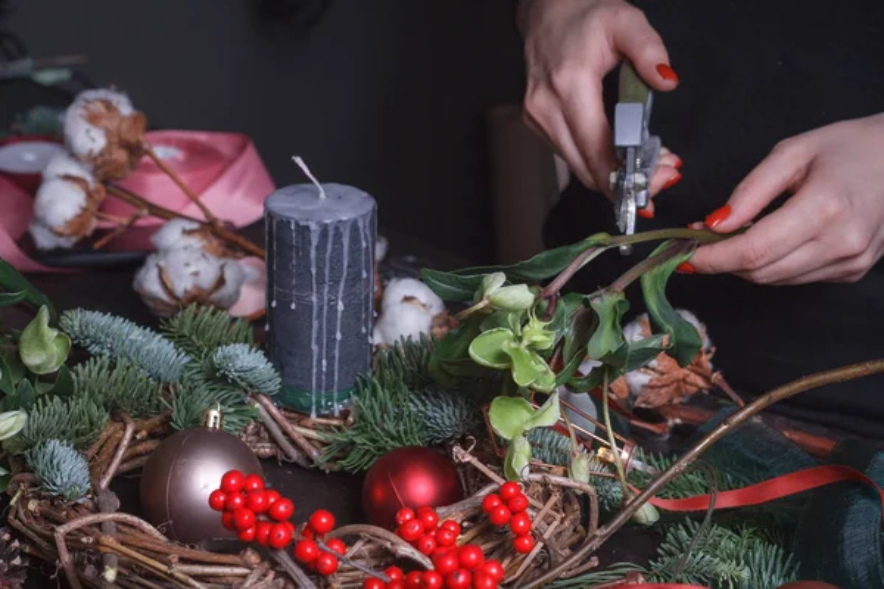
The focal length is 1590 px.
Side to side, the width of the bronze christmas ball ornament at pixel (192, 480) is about 6.2 centimeters.
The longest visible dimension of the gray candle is 15.8 centimeters.
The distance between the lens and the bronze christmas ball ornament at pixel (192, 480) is 87.9 centimeters.
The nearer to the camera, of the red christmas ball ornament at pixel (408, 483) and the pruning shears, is the red christmas ball ornament.
